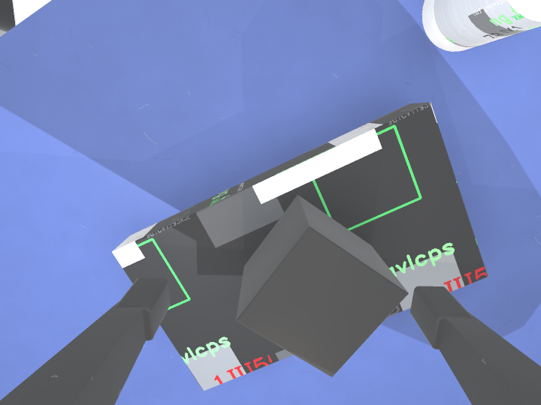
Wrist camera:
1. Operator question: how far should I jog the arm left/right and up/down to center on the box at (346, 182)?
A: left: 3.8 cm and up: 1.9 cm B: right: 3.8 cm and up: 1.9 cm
B
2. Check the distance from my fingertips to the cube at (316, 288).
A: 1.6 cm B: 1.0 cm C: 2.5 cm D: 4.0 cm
D
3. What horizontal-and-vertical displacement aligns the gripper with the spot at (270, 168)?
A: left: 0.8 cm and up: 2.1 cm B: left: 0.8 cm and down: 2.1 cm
A
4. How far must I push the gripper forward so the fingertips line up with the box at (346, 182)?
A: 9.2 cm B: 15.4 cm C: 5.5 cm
A
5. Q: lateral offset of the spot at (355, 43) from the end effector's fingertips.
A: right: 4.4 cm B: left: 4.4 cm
A
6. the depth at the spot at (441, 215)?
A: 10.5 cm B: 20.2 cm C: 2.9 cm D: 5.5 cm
B
